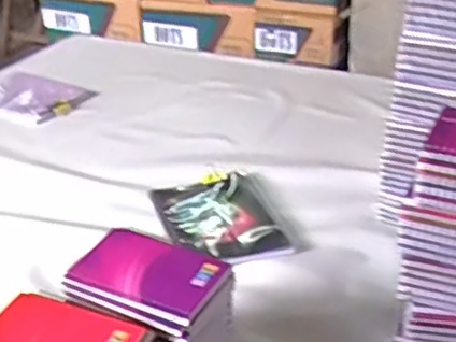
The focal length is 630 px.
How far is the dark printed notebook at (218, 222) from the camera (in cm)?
91.9
